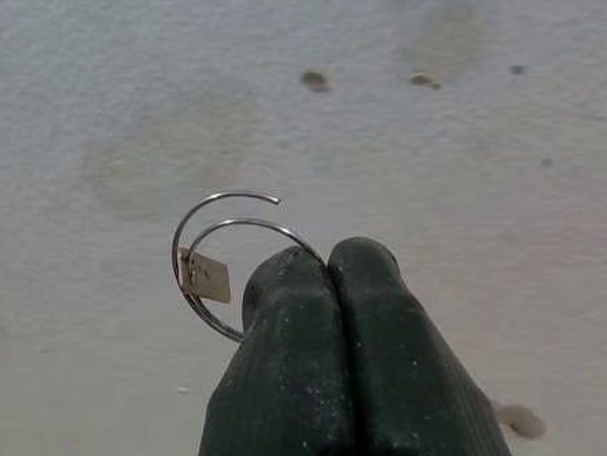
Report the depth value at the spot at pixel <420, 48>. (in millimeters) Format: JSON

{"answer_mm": 161}

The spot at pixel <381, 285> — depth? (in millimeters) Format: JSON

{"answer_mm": 82}

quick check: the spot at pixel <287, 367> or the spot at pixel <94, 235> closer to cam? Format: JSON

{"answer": "spot at pixel <287, 367>"}

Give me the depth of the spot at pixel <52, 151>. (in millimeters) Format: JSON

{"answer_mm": 198}

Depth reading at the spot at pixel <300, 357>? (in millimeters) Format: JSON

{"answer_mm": 65}

